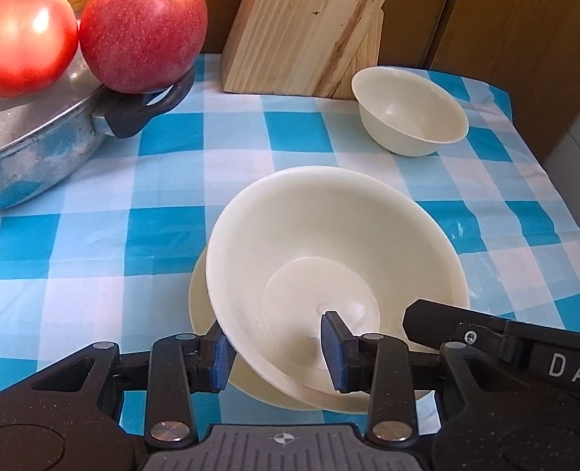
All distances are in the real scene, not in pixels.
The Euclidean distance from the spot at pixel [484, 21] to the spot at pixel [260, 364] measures 48.9 centimeters.
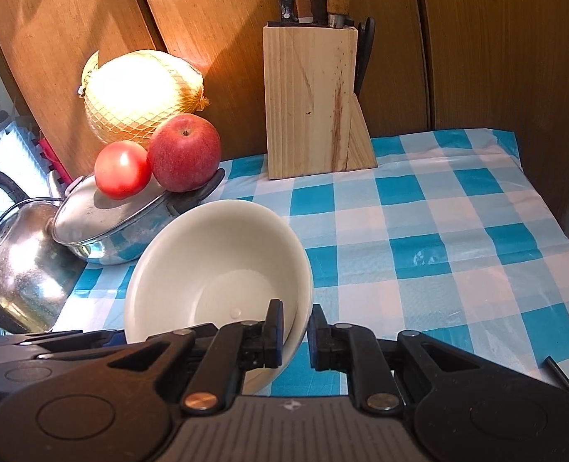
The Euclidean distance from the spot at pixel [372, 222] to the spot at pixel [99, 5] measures 54.0 centimeters.
